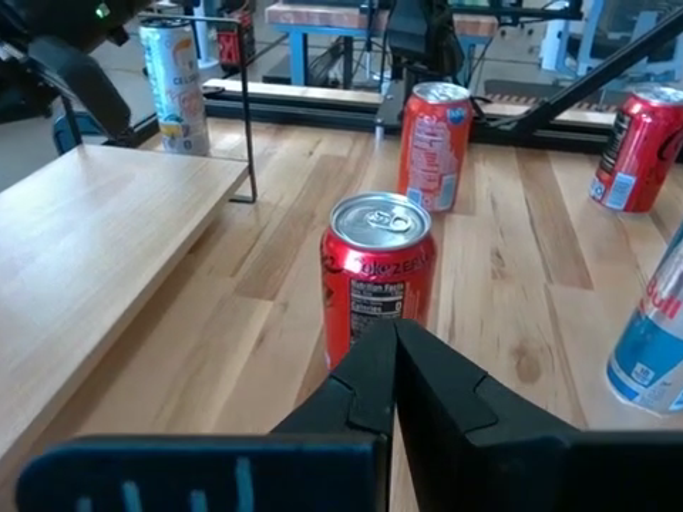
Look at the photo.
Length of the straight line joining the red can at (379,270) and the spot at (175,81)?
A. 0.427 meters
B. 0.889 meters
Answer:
A
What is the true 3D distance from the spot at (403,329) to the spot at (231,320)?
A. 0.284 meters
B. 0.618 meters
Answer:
A
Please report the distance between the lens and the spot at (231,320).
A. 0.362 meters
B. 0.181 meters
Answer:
A
